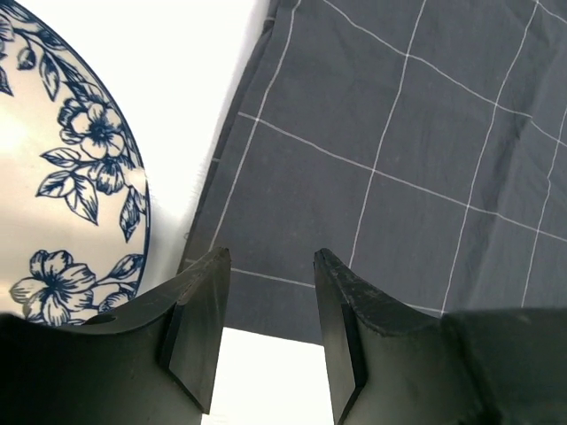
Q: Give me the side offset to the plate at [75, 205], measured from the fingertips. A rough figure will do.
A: 99 millimeters to the left.
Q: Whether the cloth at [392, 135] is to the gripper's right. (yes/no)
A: Yes.
